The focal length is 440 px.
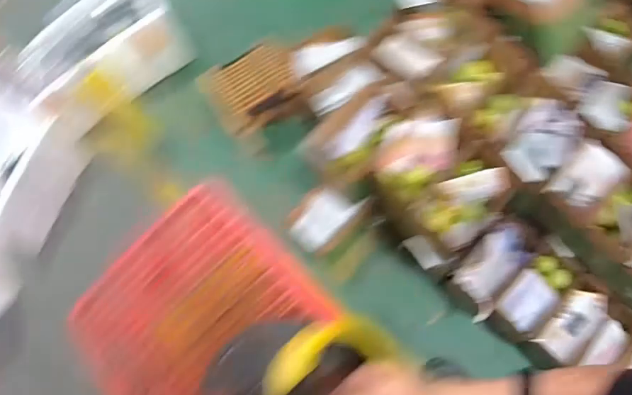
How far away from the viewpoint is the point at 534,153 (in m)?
0.923

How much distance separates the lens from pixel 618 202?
881 millimetres

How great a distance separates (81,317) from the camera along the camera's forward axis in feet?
2.411

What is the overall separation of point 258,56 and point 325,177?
525mm

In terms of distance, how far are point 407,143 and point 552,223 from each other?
1.339ft

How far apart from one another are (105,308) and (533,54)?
1.137m

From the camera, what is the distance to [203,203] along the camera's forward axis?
2.535 ft

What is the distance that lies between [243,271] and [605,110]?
98.6 cm

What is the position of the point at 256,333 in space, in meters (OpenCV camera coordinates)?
(-0.094, 0.213, 0.658)

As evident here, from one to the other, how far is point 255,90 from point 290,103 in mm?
118

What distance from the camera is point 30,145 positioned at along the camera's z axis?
128.7 cm

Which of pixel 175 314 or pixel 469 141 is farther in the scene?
pixel 469 141

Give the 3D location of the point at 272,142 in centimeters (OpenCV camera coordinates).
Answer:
(-14.0, -17.7, 139.6)

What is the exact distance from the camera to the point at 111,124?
4.936 feet

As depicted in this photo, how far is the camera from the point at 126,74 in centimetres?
148.2

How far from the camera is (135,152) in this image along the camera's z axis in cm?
149.9

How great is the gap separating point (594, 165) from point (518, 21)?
0.407 metres

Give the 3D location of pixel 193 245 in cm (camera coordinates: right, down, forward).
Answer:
(-21.0, 8.1, 72.5)

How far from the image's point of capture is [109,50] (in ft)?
4.560
